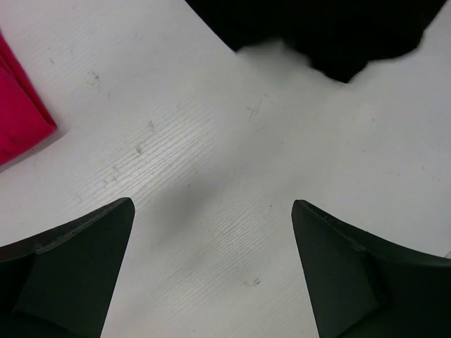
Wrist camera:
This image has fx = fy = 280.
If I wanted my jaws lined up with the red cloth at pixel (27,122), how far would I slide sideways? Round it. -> left 17 cm
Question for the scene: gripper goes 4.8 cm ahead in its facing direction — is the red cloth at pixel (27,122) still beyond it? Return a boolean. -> true
